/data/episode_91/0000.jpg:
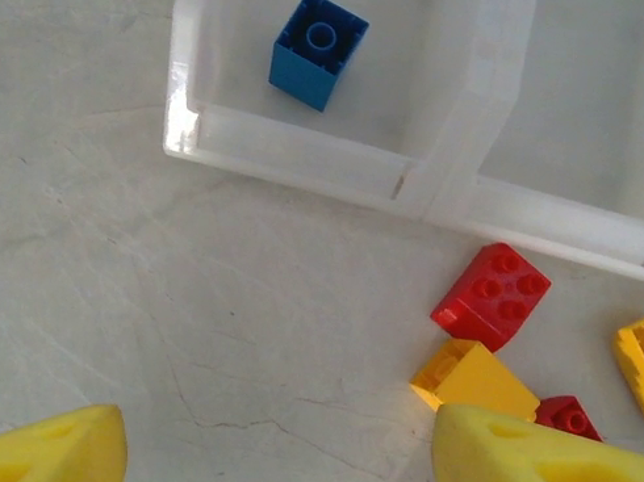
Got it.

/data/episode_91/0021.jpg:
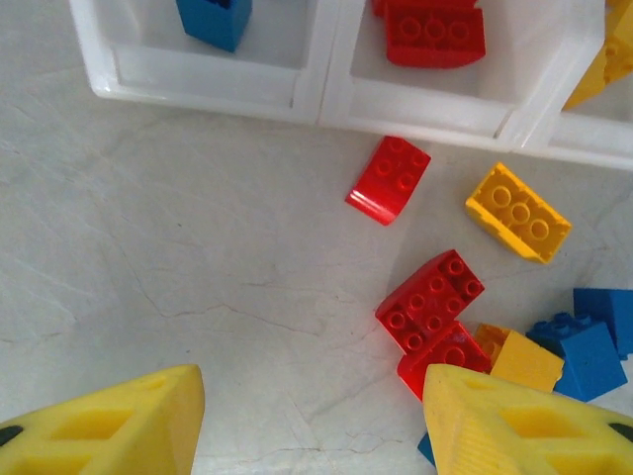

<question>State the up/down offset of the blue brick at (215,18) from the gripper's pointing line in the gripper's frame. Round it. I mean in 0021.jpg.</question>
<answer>Up 9 cm.</answer>
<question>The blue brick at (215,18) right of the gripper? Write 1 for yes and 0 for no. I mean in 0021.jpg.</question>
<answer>0</answer>
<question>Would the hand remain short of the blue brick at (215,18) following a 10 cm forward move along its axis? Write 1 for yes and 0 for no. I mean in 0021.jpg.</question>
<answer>1</answer>
